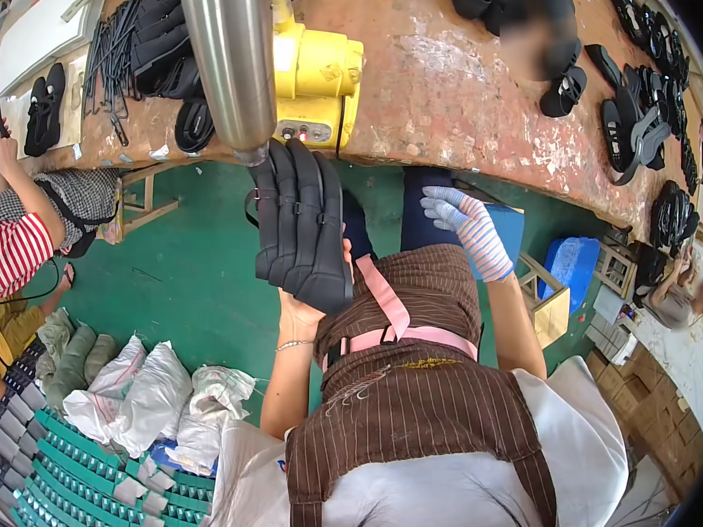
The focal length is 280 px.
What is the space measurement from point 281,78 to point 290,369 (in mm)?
405

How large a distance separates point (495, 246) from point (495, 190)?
116.9 cm

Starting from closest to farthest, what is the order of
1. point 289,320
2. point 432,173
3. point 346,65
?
point 346,65
point 289,320
point 432,173

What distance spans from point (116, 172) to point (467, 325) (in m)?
1.019

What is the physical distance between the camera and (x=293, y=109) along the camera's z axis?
42.7 centimetres

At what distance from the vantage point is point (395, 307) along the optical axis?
0.422m

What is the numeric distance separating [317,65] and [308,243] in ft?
0.784

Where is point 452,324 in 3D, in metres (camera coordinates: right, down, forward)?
(0.164, 0.097, 0.427)

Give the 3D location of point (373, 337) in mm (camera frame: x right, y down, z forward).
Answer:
(35, 111, 412)

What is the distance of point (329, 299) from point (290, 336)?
0.320ft

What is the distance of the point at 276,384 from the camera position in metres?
0.372

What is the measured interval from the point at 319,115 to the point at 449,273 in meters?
0.376

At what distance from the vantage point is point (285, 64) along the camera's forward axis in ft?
0.953

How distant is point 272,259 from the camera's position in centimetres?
32.4

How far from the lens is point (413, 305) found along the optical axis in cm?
43.9

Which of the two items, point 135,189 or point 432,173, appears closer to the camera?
point 432,173

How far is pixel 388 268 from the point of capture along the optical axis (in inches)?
22.08

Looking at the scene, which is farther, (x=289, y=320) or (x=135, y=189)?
(x=135, y=189)

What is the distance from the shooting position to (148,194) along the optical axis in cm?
91.0

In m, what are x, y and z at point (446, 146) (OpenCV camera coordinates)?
(0.210, -0.250, 0.550)

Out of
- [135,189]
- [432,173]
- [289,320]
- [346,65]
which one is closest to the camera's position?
[346,65]

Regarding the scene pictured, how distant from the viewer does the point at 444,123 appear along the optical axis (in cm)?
52.5

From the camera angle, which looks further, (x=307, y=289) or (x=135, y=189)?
(x=135, y=189)
